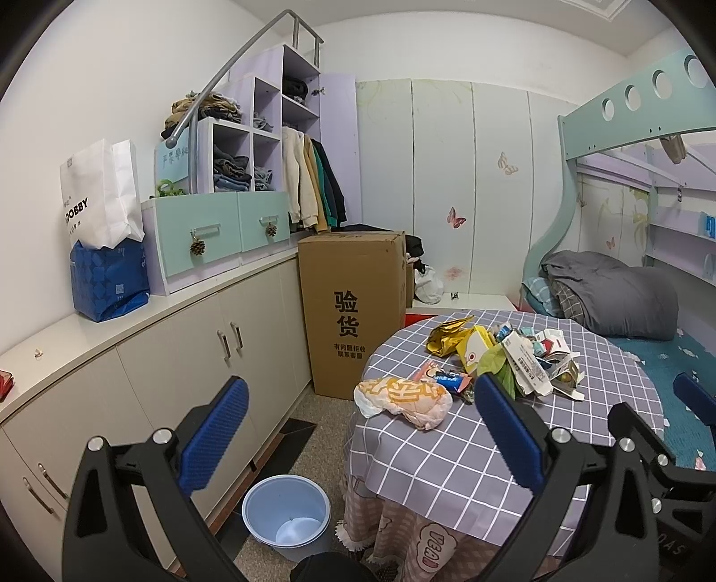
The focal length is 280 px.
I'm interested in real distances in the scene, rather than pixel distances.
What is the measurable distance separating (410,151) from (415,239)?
1.901ft

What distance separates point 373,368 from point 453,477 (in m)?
0.239

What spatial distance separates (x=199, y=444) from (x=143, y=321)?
63.3 centimetres

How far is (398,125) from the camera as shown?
59.18 inches

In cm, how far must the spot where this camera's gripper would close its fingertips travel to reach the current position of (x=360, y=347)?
114.9

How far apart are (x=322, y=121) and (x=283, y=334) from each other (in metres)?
1.369

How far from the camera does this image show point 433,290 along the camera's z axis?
1.585m

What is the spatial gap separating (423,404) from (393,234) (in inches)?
39.88

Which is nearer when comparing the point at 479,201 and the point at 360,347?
the point at 360,347

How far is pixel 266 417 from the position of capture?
3.352 feet

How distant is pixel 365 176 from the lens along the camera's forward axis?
166.3 cm

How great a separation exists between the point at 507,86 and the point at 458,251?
4.062 ft

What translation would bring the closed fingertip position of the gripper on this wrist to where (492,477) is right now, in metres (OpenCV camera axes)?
(0.140, 0.153, 0.091)

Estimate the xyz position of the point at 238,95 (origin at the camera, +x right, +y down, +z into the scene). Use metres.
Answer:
(-0.538, -0.903, 0.885)

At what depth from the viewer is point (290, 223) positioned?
1.314 metres

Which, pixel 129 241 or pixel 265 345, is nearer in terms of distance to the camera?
pixel 129 241

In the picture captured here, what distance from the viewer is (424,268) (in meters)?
1.642

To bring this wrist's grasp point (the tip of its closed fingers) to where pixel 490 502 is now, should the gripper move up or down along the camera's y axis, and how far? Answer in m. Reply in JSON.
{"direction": "down", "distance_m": 0.164}

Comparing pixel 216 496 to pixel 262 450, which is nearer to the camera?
pixel 216 496

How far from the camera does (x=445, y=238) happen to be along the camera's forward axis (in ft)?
5.495

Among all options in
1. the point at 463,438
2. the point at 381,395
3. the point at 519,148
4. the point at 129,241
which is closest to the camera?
the point at 463,438

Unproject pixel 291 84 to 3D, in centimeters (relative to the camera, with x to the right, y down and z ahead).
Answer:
(-41.1, -129.8, 125.9)

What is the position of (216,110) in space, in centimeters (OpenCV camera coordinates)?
(-53.5, -70.5, 74.5)

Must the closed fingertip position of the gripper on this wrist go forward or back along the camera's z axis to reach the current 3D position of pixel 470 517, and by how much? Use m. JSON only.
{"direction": "forward", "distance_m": 0.053}

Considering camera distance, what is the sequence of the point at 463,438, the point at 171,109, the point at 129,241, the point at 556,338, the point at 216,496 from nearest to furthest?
the point at 463,438
the point at 556,338
the point at 129,241
the point at 216,496
the point at 171,109

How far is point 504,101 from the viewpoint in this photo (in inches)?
49.39

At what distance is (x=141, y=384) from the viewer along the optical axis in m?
0.479
